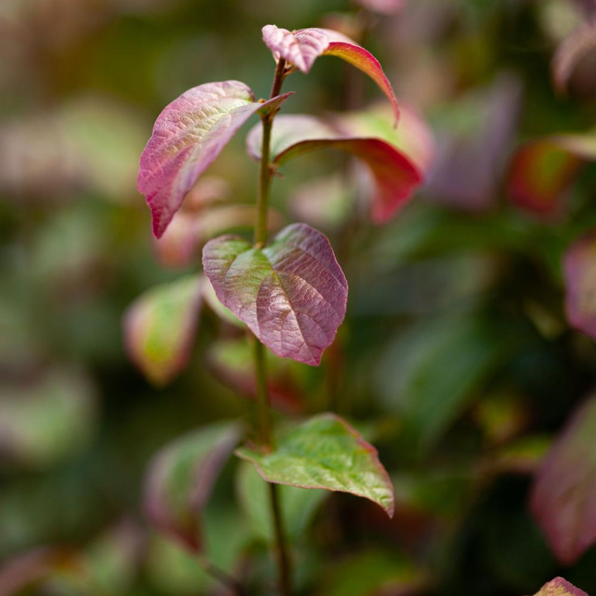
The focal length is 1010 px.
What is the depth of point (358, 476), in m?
0.345
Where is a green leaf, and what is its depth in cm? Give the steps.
Location: (325, 461)
Edge pixels: (236, 450), (388, 476)
Apparent size = sqrt((388 - 236)**2 + (476 - 450)**2) = 154 px
True size ~ 5.4 cm
Depth = focal length * true size / apparent size = 1010 * 5.4 / 154 = 35.4 cm
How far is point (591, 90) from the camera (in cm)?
51.2
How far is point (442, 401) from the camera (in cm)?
50.7
